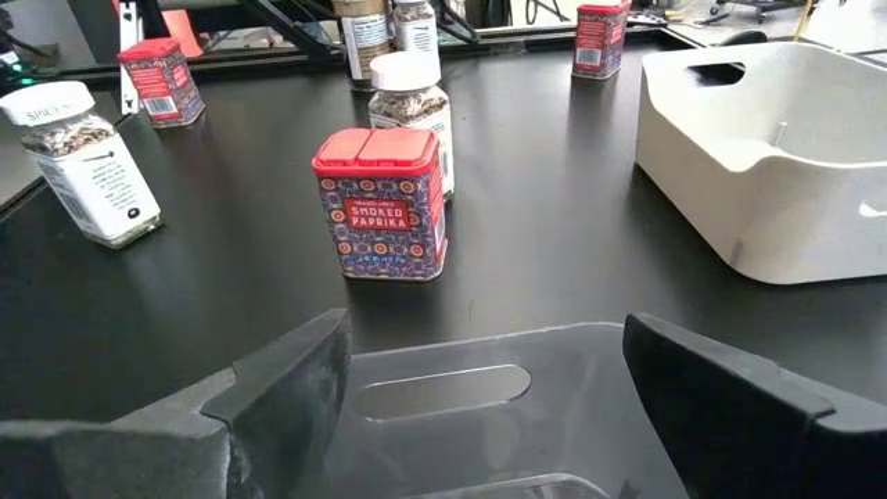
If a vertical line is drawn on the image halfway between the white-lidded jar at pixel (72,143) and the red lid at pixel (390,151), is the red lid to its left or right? right
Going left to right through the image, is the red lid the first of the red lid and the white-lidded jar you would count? no
